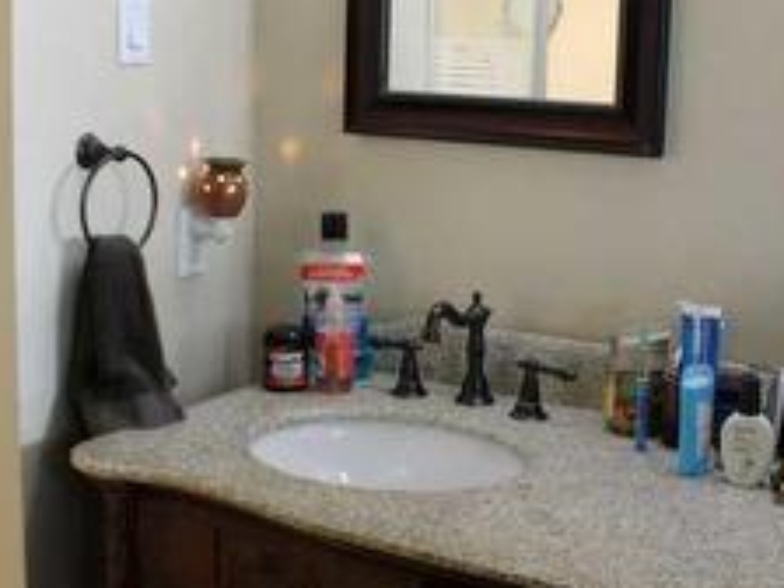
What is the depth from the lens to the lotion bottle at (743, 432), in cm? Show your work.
Edges: (751, 375), (751, 490)
Physical span parallel to the image plane ≈ 13.8 cm
Apparent span = 490 - 375 = 115 px
Focal length ≈ 1340 px
Distance from the camera = focal length · physical span / apparent span = 1340 · 13.8 / 115 = 160.8 cm
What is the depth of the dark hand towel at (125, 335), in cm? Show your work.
Edges: (92, 236), (141, 429)
Physical span parallel to the image plane ≈ 27.3 cm
Apparent span = √((141 - 92)² + (429 - 236)²) = 199 px
Distance from the camera = focal length · physical span / apparent span = 1340 · 27.3 / 199 = 183.8 cm
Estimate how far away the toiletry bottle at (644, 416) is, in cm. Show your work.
Edges: (645, 373), (641, 451)
Physical span parallel to the image plane ≈ 10.3 cm
Apparent span = √((645 - 641)² + (451 - 373)²) = 78 px
Distance from the camera = focal length · physical span / apparent span = 1340 · 10.3 / 78 = 176.9 cm
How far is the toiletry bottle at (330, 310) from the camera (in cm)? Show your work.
Edges: (333, 209), (335, 390)
Physical span parallel to the image plane ≈ 27.5 cm
Apparent span = √((335 - 333)² + (390 - 209)²) = 181 px
Distance from the camera = focal length · physical span / apparent span = 1340 · 27.5 / 181 = 203.6 cm
